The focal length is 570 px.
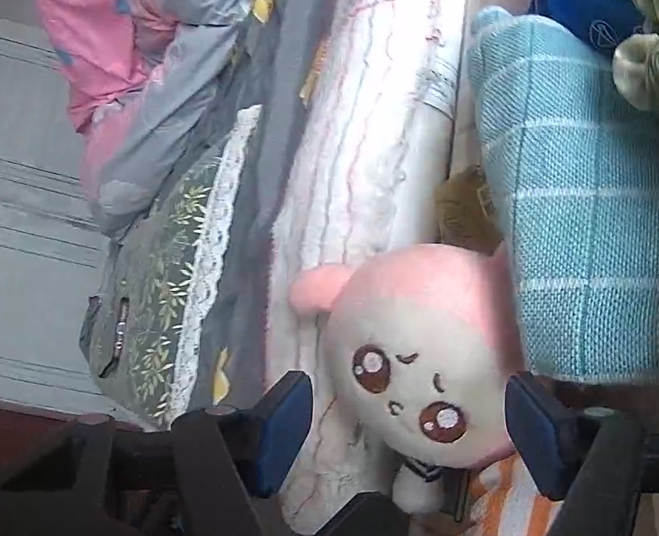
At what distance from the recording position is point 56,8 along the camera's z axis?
3.286 ft

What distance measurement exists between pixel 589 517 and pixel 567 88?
168 mm

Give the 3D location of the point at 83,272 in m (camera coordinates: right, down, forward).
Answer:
(-1.135, 0.028, 2.487)

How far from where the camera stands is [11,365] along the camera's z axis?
89.66 inches

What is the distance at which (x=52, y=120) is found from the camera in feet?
7.929

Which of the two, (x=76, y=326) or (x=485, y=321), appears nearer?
(x=485, y=321)

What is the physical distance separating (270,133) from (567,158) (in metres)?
0.289

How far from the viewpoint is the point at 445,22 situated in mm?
320

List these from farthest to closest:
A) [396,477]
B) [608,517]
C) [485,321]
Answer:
[396,477], [485,321], [608,517]

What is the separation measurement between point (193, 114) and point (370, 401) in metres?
0.794

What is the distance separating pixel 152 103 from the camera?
926 mm

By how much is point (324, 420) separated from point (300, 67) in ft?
0.964

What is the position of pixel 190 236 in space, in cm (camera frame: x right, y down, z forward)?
(-13.1, -2.9, 53.3)

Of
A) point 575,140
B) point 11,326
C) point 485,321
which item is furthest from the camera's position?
point 11,326

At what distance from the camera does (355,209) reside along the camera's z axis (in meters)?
0.287

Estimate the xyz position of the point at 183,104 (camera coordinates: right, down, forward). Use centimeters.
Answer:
(-24.4, -26.3, 90.3)

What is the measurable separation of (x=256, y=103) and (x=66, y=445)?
52.5 centimetres

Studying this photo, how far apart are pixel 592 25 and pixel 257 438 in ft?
0.649

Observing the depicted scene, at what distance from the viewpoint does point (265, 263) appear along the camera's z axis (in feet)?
1.194

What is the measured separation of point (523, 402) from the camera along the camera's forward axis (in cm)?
10.9

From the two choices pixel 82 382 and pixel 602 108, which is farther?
pixel 82 382

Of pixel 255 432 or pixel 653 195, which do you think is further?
pixel 653 195

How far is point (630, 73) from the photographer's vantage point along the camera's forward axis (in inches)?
6.14
